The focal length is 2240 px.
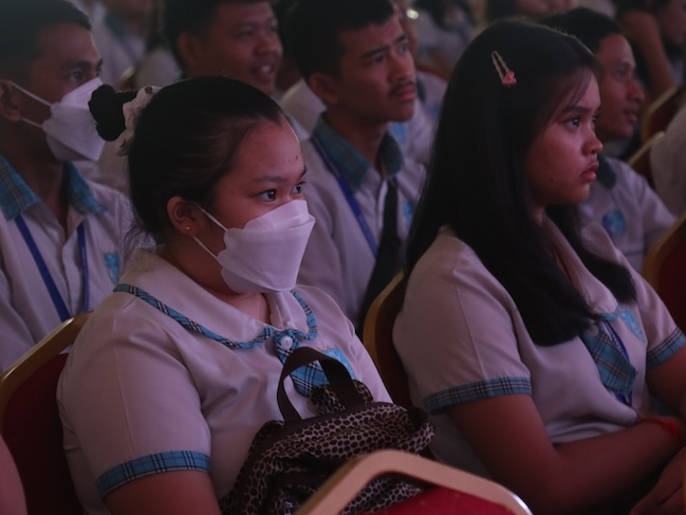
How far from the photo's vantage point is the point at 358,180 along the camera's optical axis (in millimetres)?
5969

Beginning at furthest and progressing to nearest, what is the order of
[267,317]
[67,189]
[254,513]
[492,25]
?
1. [67,189]
2. [492,25]
3. [267,317]
4. [254,513]

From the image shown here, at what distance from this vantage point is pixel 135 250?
11.2ft

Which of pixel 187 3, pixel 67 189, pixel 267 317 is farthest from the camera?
pixel 187 3

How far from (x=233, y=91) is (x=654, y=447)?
1028 millimetres

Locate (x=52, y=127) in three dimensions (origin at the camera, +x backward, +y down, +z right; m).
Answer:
(-4.75, -0.28, -0.62)

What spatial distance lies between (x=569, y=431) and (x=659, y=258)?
0.88 metres

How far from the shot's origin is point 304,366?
3244mm

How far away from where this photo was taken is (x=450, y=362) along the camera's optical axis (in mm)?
3689

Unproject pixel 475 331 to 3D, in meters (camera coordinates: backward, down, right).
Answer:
(-3.67, 0.12, 0.22)

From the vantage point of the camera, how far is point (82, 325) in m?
3.40

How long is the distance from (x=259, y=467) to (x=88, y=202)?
2.19 metres

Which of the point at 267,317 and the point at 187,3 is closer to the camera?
the point at 267,317

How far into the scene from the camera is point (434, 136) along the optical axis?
4062 mm

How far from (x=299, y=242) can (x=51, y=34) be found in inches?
66.6

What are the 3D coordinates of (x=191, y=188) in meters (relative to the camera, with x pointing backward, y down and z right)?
(-3.20, -0.10, -0.22)

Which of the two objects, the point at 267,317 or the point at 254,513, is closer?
the point at 254,513

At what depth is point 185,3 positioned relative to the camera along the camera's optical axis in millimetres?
6964

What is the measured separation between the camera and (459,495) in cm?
247

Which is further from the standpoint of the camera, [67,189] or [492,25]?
[67,189]

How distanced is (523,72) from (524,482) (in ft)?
2.42

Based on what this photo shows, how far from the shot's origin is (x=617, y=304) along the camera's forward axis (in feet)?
13.5

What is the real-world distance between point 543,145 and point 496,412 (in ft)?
1.78
